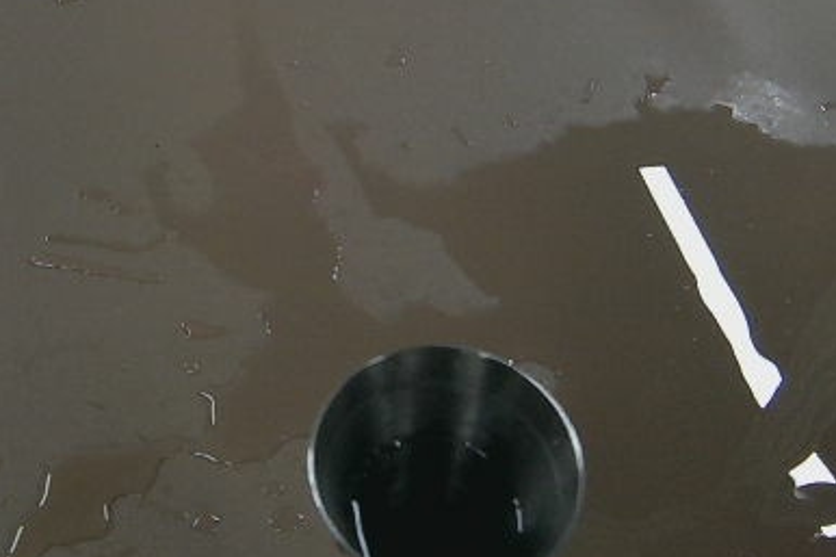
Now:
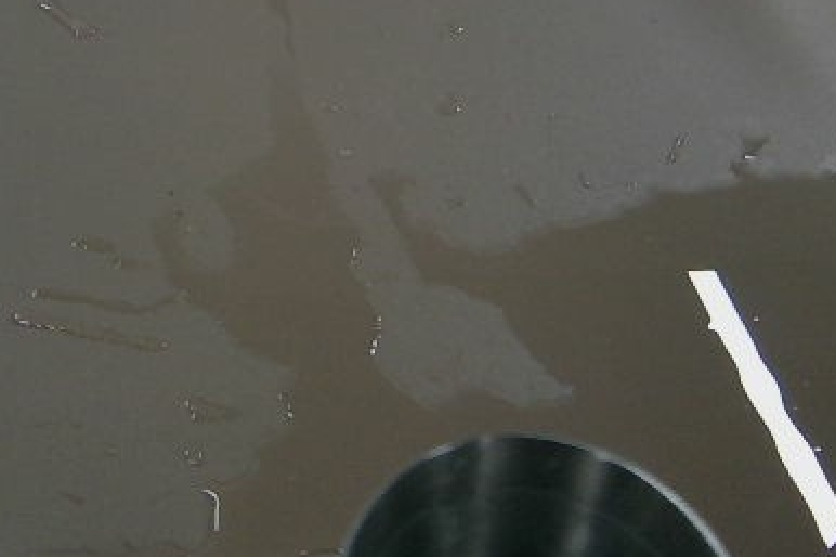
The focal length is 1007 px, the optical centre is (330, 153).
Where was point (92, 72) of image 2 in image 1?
[76, 36]
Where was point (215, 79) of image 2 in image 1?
[187, 38]
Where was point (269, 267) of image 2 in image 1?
[244, 208]
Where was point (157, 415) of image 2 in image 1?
[158, 335]
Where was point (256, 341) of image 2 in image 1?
[237, 271]
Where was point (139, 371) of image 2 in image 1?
[141, 300]
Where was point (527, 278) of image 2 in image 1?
[461, 208]
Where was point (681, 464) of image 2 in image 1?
[583, 356]
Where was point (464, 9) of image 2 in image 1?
out of view
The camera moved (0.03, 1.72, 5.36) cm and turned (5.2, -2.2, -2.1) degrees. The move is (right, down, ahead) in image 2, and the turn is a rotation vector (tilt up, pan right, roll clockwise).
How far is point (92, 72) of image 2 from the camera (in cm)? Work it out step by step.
In image 1: (76, 36)
Lens distortion: small
With the camera's turn undone = (76, 36) rotated by (-5.2, 2.2, 2.1) degrees = (121, 120)
Shift in y = 120 - 72 = 48 px
Pixels from centre = 120 - 153 = -33 px
Depth = (focal length * move down - pixels from centre * move ahead) / shift = (1007 * 1.72 - (-33) * 5.36) / 48 = (1732.04 - (-176.88)) / 48 = 1908.92 / 48 = 39.8 cm
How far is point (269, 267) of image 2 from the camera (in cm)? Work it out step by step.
In image 1: (244, 208)
Lens distortion: small
With the camera's turn undone = (244, 208) rotated by (-5.2, 2.2, 2.1) degrees = (279, 298)
Shift in y = 298 - 267 = 31 px
Pixels from centre = 298 - 153 = 145 px
Depth = (focal length * move down - pixels from centre * move ahead) / shift = (1007 * 1.72 - 145 * 5.36) / 31 = (1732.04 - 777.2) / 31 = 954.84 / 31 = 30.8 cm
